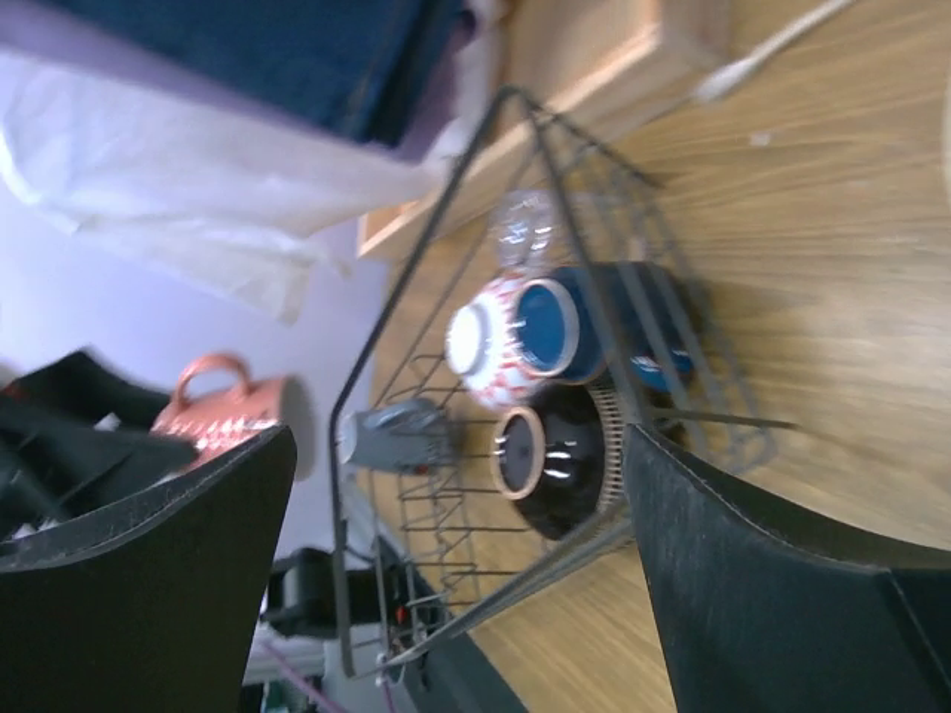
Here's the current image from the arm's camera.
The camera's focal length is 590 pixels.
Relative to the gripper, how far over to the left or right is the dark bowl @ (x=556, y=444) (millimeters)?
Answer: right by 48 millimeters
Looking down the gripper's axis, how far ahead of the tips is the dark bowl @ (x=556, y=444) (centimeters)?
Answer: 8.4 centimeters
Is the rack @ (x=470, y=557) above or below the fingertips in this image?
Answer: below
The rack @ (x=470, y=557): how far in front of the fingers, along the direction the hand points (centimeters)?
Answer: 12.8 centimeters
